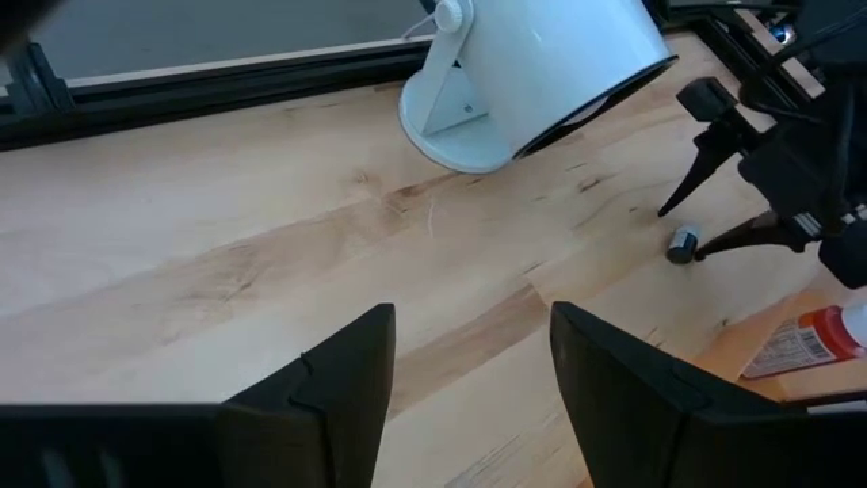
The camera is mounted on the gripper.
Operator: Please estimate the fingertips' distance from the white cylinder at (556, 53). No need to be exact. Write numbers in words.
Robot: seventeen centimetres
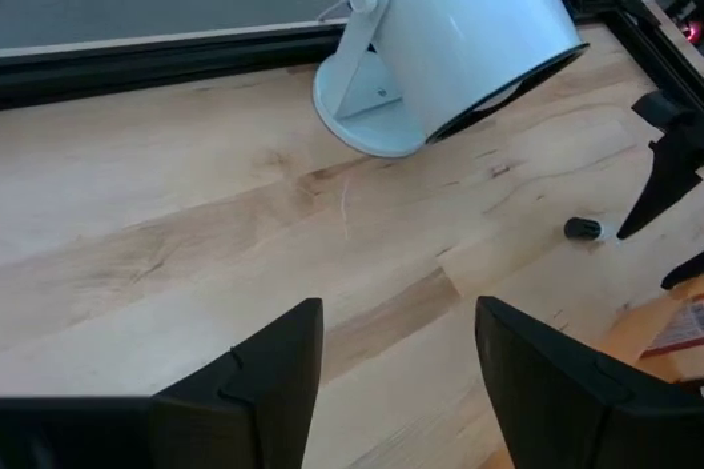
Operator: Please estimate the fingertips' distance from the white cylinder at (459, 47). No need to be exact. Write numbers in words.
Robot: seventeen centimetres
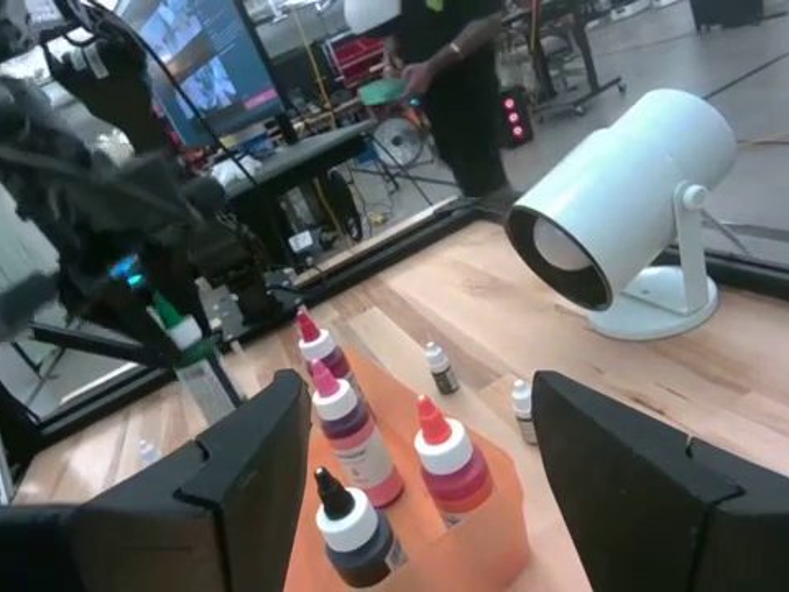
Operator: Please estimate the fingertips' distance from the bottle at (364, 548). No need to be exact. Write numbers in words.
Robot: seventeen centimetres
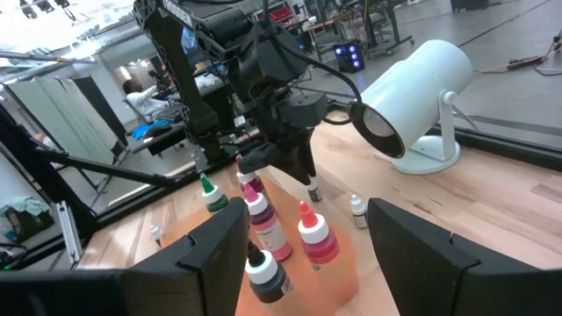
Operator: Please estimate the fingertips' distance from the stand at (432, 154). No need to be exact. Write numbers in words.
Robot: forty centimetres
